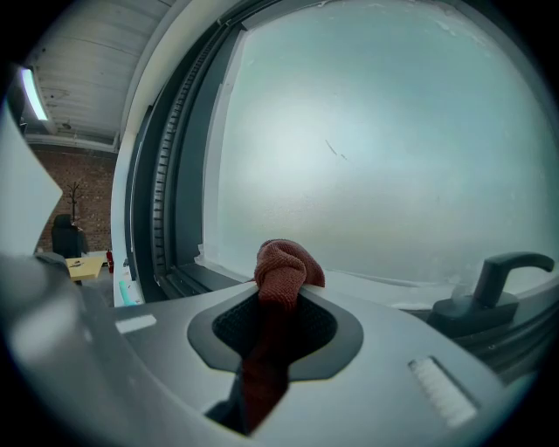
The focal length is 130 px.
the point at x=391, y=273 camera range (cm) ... 9.4
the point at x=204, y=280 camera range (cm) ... 15.8
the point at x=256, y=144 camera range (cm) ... 16.4
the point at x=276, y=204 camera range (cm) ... 15.0
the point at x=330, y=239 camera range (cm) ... 12.2
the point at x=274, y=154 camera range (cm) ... 15.1
